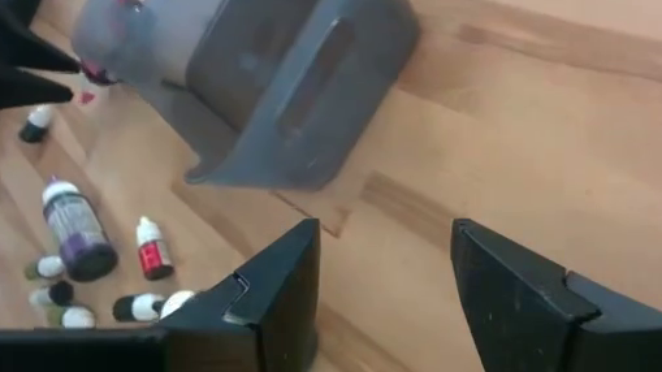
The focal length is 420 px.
Based on this photo, what's the distance between the surface at 380,106 and the surface at 483,220?
[A] 6.1 inches [B] 3.3 inches
[B]
Is it the case that the surface at 592,267 lies farther from the camera than the surface at 380,106?
[A] No [B] Yes
[A]
Which one is closer to the lens, the surface at 329,146 or the surface at 314,237, in this image?
[A] the surface at 329,146 [B] the surface at 314,237
[B]
For the surface at 579,139 and the surface at 402,199, whose distance to the camera is larger?
[A] the surface at 579,139 [B] the surface at 402,199
[B]
What's the camera's distance to the surface at 483,220?
[A] 16.3 inches [B] 7.5 inches
[B]
Kindly provide the distance between the surface at 314,237 and the surface at 402,199.
[A] 15.5 inches [B] 2.8 inches [C] 8.8 inches [D] 5.0 inches
[D]
